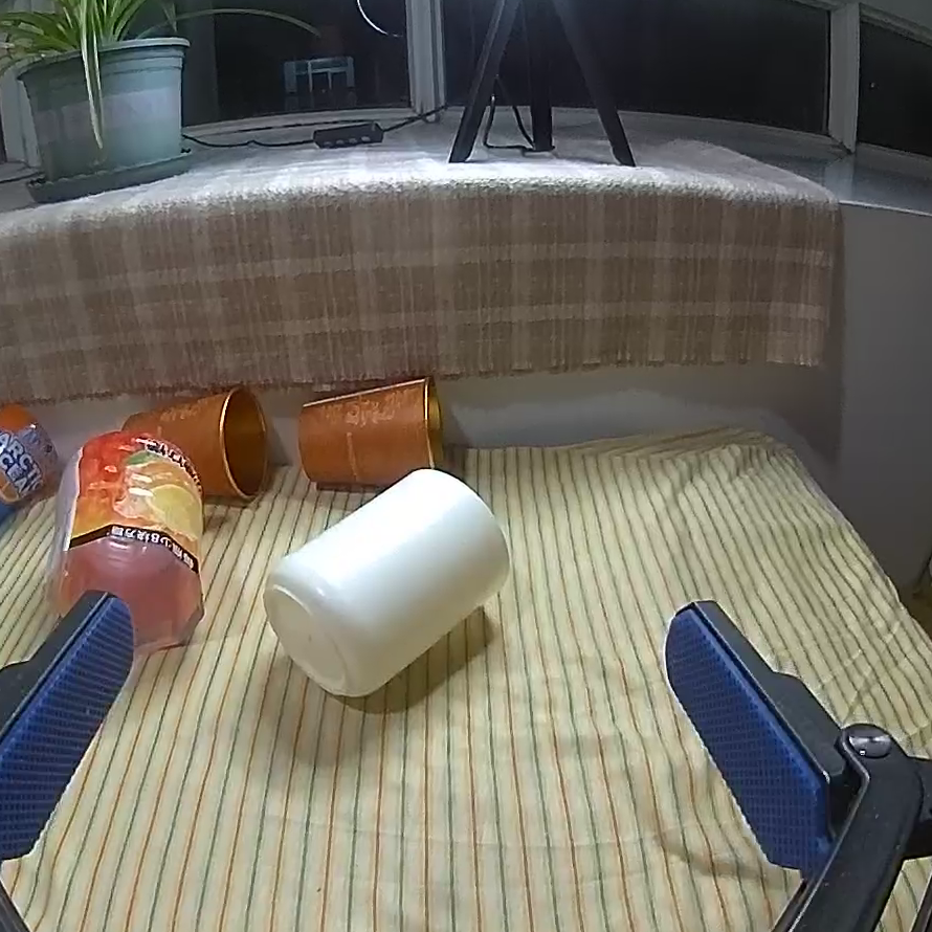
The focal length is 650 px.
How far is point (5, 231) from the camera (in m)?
0.364
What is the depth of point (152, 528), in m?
0.275
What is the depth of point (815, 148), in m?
1.051
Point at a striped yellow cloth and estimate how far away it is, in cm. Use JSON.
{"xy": [503, 845], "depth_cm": 20.2}
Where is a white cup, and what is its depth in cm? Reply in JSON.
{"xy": [380, 585], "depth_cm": 25.4}
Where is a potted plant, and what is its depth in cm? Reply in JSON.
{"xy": [89, 46], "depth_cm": 35.1}
